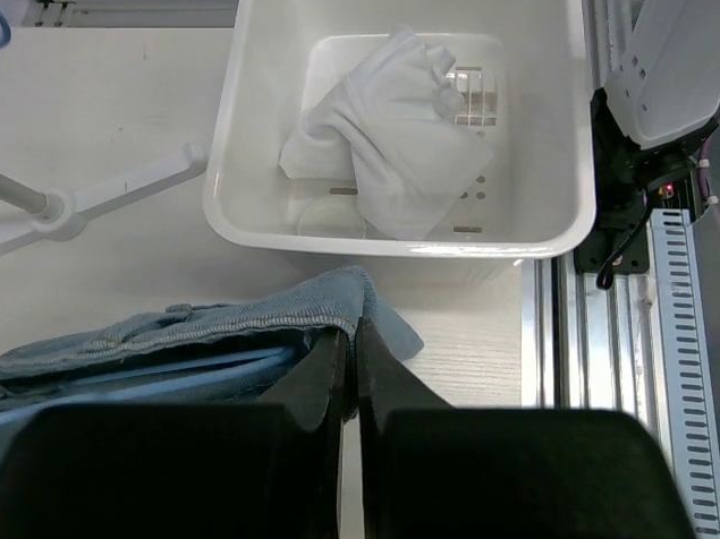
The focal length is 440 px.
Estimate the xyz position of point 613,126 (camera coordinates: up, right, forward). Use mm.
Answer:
(117, 207, 357)

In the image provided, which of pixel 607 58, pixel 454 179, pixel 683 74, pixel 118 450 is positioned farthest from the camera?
pixel 607 58

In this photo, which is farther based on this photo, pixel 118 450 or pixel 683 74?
pixel 683 74

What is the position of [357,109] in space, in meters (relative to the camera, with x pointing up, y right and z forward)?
(0.132, -0.002, 0.365)

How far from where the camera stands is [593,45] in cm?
52.7

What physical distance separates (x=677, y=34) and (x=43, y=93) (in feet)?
2.274

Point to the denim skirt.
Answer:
(189, 336)

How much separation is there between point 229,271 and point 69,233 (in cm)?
20.1

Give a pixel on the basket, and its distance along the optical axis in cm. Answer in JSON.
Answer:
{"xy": [240, 133], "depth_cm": 36.2}

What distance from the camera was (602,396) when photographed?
41.5 centimetres

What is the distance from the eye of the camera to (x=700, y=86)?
271 mm

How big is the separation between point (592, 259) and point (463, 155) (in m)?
0.177

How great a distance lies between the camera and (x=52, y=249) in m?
0.514

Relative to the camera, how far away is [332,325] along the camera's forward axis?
129mm

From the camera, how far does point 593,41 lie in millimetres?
529

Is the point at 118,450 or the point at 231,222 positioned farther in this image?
the point at 231,222

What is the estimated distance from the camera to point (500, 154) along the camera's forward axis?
472 mm

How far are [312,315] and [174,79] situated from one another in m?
0.559

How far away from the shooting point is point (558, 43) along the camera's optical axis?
0.364 metres
